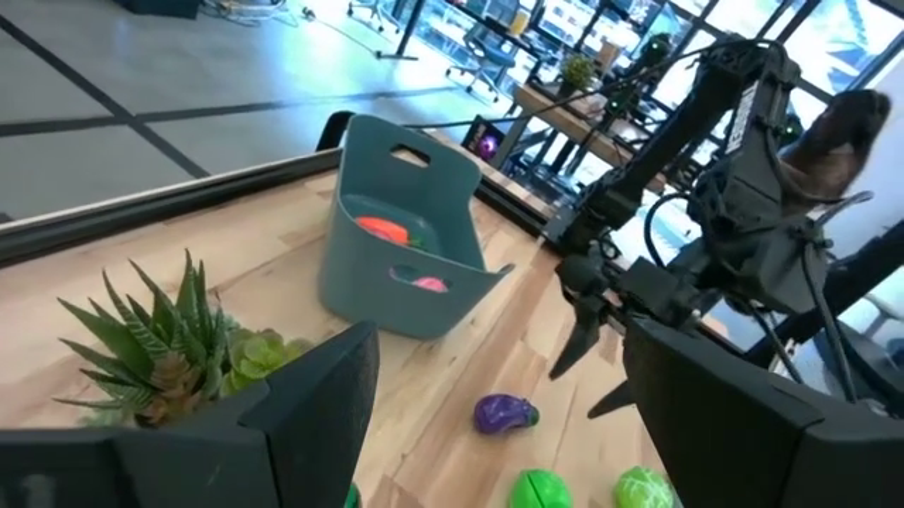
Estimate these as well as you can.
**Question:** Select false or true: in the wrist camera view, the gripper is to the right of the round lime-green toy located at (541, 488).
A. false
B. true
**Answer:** A

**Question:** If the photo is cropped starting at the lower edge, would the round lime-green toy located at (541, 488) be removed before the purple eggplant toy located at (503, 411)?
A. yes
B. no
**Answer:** A

